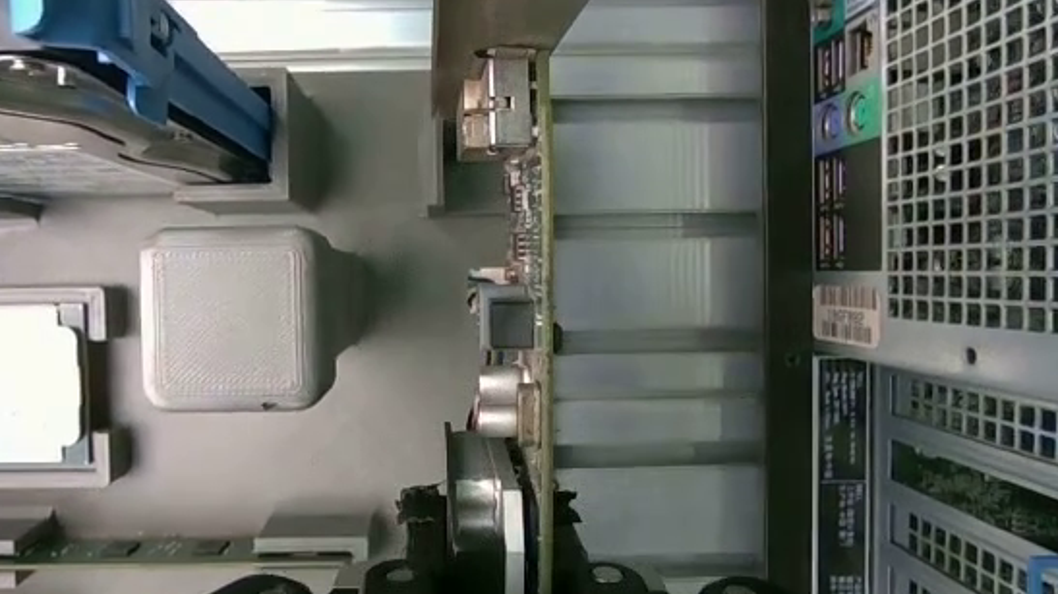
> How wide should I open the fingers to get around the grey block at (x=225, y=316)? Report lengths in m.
0.029
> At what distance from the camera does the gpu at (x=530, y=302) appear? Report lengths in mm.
133
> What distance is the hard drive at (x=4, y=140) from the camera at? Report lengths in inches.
5.8
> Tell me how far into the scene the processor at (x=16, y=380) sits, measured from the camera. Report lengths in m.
0.243
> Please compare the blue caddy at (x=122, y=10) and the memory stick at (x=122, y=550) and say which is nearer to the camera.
blue caddy
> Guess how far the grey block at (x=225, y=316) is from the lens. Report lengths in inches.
4.6
